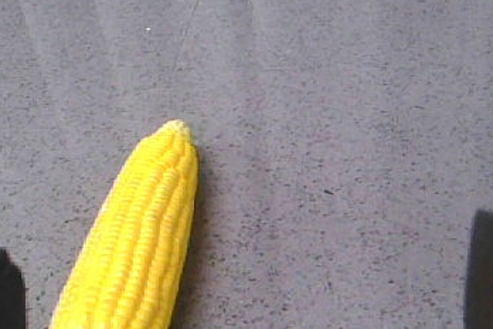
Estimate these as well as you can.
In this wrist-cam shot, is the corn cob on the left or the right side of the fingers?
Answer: Should be left.
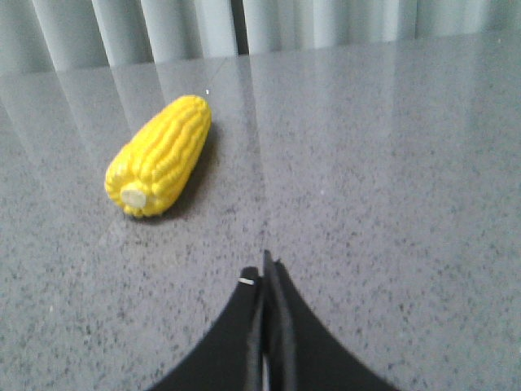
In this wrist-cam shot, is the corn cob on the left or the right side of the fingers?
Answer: Should be left.
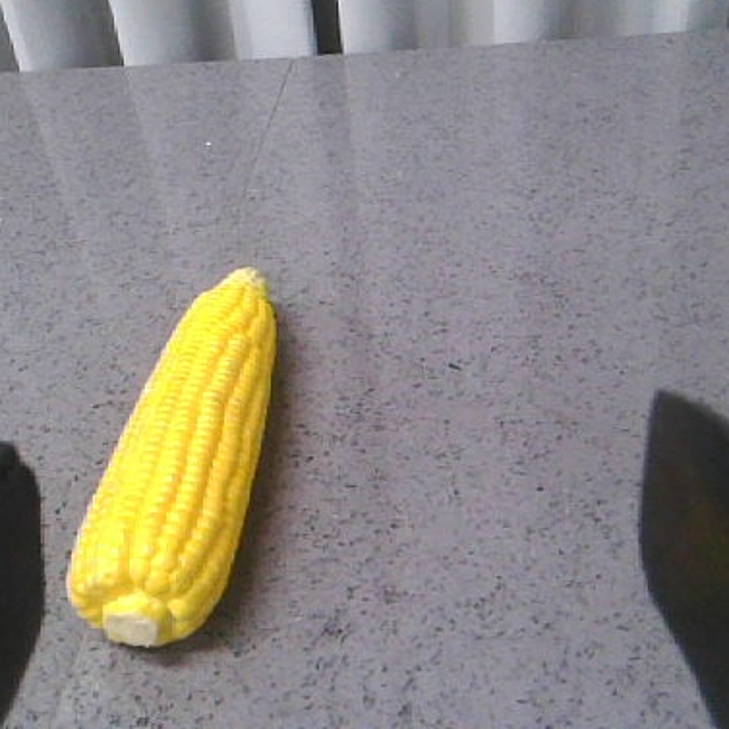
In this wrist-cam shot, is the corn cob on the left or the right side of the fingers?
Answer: Should be left.
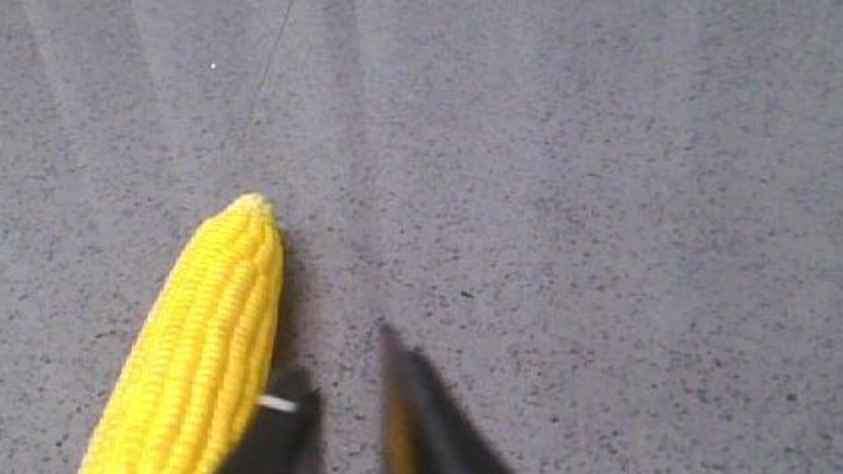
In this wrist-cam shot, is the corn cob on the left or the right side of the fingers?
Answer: Should be left.
